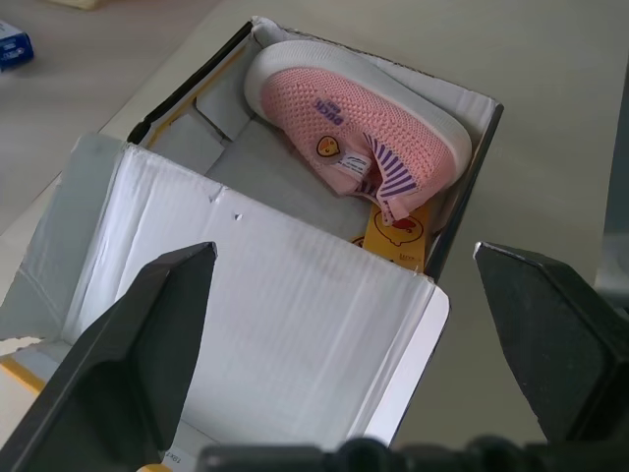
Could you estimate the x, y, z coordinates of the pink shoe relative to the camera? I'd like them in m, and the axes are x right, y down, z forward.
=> (0.044, -0.056, 0.240)
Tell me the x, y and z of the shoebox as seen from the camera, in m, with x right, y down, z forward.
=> (0.003, 0.044, 0.175)
